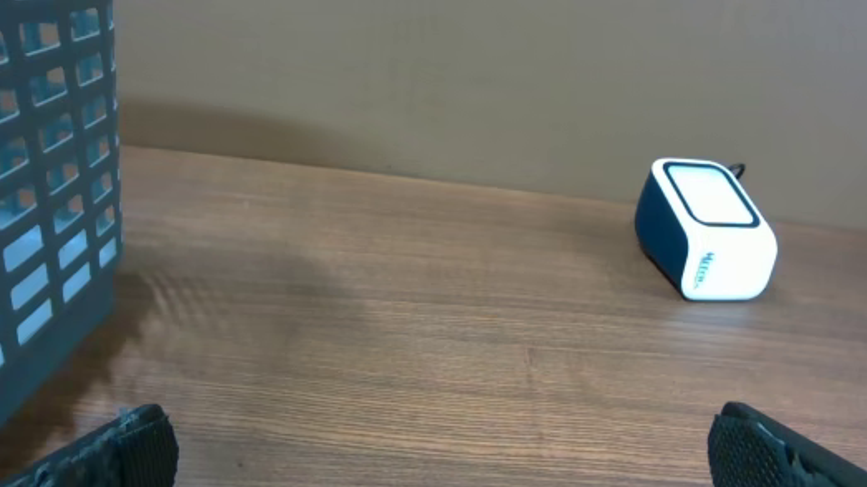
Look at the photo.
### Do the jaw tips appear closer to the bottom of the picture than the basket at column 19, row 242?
yes

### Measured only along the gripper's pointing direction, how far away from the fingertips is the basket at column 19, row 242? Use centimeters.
roughly 15 centimeters

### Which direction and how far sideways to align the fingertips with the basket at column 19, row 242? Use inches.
left: 8 inches

